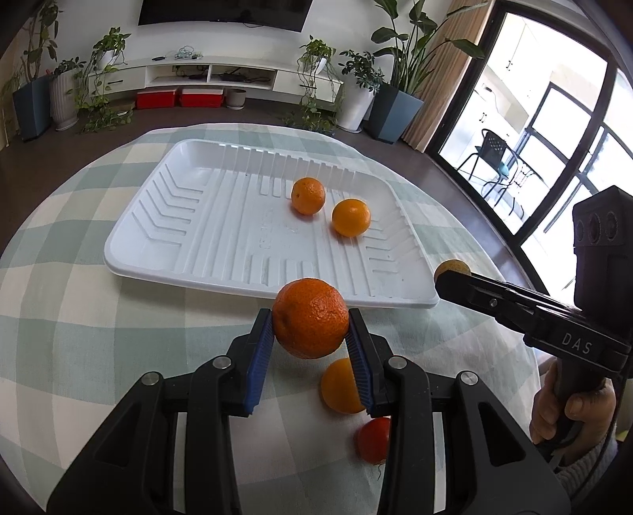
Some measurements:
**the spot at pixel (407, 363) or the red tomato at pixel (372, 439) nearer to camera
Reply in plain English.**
That's the spot at pixel (407, 363).

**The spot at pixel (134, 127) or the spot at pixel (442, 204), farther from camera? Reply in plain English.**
I'd go with the spot at pixel (442, 204).

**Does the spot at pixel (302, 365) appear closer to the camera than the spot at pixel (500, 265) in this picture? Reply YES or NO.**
YES.

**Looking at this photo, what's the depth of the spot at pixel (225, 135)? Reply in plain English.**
I'd estimate 331 millimetres.

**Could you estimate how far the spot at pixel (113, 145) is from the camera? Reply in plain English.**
It's roughly 994 millimetres from the lens.

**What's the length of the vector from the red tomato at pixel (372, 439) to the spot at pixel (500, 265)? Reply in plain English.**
About 1908 millimetres.

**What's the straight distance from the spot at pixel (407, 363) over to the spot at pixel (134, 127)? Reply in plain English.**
Just about 1843 millimetres.

